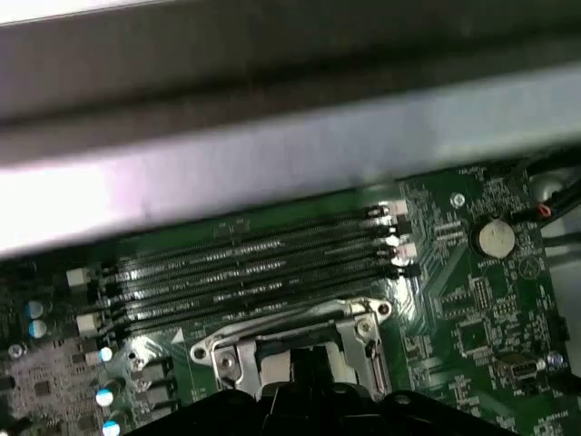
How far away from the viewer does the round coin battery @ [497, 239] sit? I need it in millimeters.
around 186mm
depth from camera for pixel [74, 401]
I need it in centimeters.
around 17.0cm
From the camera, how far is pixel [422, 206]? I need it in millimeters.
around 188mm
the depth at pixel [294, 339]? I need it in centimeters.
around 17.7cm
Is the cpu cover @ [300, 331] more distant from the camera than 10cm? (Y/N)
Y
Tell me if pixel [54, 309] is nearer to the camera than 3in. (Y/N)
N
